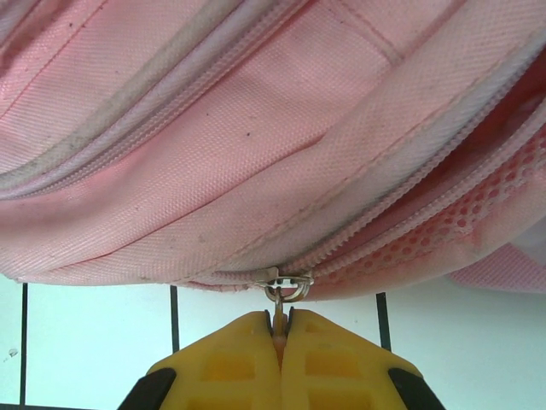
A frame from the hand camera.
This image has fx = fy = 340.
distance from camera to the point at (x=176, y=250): 80 millimetres
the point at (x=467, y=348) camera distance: 131 millimetres
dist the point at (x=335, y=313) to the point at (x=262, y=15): 118 millimetres
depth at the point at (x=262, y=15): 70 millimetres
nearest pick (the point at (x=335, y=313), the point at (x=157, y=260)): the point at (x=157, y=260)
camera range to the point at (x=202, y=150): 76 millimetres
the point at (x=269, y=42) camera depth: 74 millimetres
